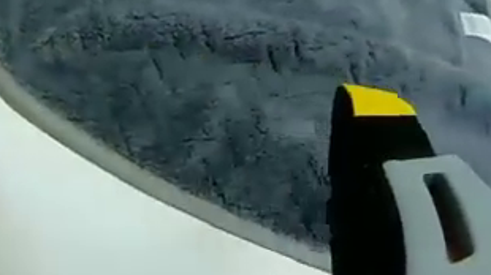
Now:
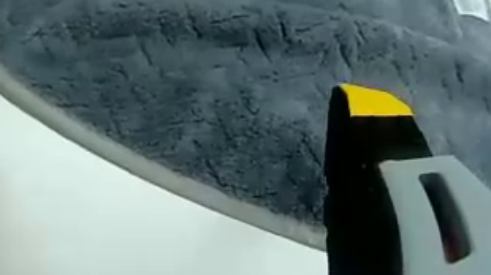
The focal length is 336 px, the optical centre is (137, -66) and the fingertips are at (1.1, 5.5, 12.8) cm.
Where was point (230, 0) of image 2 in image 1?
[245, 15]
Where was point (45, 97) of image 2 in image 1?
[54, 110]
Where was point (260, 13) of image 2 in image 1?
[275, 30]
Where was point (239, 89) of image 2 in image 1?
[250, 107]
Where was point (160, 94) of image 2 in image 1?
[171, 110]
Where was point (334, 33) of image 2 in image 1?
[346, 53]
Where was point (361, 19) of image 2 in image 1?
[373, 39]
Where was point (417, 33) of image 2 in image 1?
[425, 55]
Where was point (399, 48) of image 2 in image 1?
[408, 69]
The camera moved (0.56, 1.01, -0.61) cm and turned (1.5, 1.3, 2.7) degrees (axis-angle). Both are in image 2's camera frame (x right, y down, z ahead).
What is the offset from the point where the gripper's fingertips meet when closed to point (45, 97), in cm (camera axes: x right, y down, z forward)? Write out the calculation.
In image 1: (54, 110)
Lens distortion: too large to triangulate
Estimated depth ≈ 13.8 cm
Right of the camera ≈ -4.2 cm
Down from the camera ≈ 7.5 cm
Offset = (right, down, depth) - fingertips = (-4.2, 7.5, 13.8) - (1.1, 5.5, 12.8) = (-5.3, 2.0, 1.0) cm
Between the fingers? no
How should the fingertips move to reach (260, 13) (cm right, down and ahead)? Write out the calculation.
In image 1: (275, 30)
Lens distortion: too large to triangulate
Estimated depth ≈ 18.1 cm
Right of the camera ≈ 7.1 cm
Down from the camera ≈ 4.6 cm
Offset = (right, down, depth) - fingertips = (7.1, 4.6, 18.1) - (1.1, 5.5, 12.8) = (6.0, -0.9, 5.3) cm
Between the fingers? no
